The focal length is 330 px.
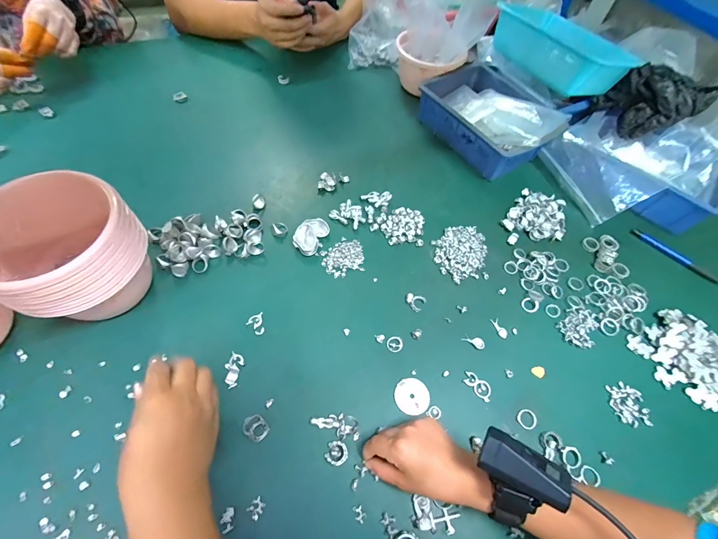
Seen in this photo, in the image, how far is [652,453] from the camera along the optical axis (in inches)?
15.44

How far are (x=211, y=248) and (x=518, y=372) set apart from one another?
464mm

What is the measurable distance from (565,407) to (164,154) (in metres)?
0.801

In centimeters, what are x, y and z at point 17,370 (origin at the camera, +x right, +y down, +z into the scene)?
(-40.7, 12.0, 39.1)

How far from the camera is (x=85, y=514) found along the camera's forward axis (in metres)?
0.330

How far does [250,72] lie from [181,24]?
20.3 cm

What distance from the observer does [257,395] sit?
1.298ft

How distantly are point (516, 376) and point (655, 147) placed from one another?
0.546 m

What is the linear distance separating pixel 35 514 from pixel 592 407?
2.071ft

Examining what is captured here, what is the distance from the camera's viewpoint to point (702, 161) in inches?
23.64

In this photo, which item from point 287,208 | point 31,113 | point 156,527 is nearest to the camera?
point 156,527

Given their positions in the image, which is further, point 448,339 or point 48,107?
point 48,107

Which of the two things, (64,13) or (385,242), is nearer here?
(385,242)

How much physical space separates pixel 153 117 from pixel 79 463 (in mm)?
616

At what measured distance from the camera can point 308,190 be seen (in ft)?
1.872

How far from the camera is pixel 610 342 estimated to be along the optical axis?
18.27 inches

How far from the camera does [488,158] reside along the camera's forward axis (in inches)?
23.13

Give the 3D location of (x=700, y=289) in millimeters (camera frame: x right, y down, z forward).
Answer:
(574, 33, 550)

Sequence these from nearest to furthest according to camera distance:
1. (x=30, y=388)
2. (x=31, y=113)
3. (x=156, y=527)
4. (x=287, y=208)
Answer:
(x=156, y=527) < (x=30, y=388) < (x=287, y=208) < (x=31, y=113)

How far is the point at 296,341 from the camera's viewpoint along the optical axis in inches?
17.17

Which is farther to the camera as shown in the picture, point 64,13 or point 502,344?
point 64,13

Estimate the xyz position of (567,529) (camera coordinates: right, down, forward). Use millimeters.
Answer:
(173, 216, 272)

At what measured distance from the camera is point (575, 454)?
0.383m
